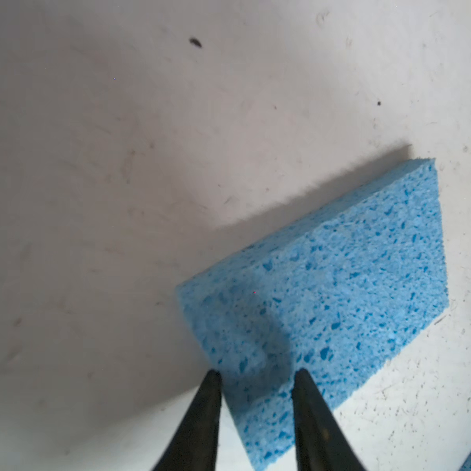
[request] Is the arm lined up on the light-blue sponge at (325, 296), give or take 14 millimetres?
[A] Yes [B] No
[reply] B
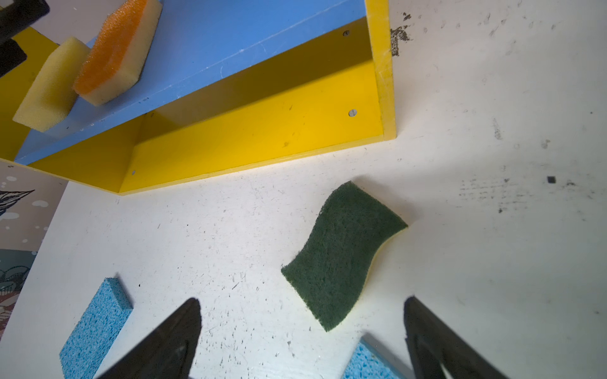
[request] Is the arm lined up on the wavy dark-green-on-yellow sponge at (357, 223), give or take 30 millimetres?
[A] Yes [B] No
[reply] B
